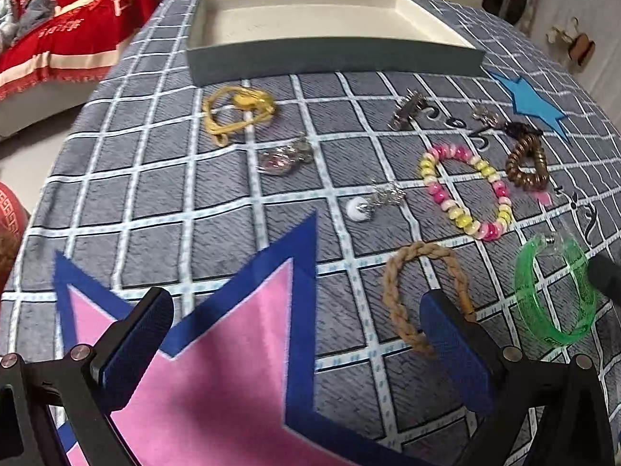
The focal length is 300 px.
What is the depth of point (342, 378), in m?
0.105
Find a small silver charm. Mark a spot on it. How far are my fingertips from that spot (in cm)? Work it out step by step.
Where the fingertips would meet: pixel (294, 282), depth ≈ 13.1 cm
Small silver charm: pixel (277, 162), depth ≈ 16.8 cm
Forward = object depth - fingertip depth = 16.8 - 13.1 = 3.7 cm
Right of the fingertips ≈ -1.0 cm
Down from the fingertips ≈ -6.0 cm
Total distance = √(forward² + right² + down²) = √(3.7² + (-1.0)² + (-6.0)²) = 7.1 cm
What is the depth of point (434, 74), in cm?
24.6
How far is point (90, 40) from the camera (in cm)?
68.3
